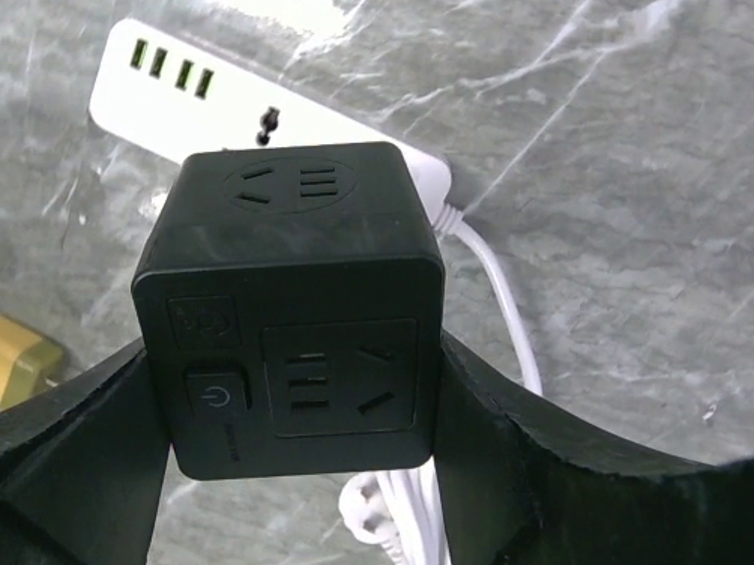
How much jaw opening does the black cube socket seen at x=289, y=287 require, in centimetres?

I'd put it at 5.8 cm.

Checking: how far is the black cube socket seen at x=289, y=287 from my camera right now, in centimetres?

The black cube socket seen at x=289, y=287 sits about 11.0 cm away.

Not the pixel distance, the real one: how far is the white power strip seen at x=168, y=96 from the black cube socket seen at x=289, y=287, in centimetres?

They're about 17.4 cm apart.

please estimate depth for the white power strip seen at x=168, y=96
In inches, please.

I'd say 10.0 in.

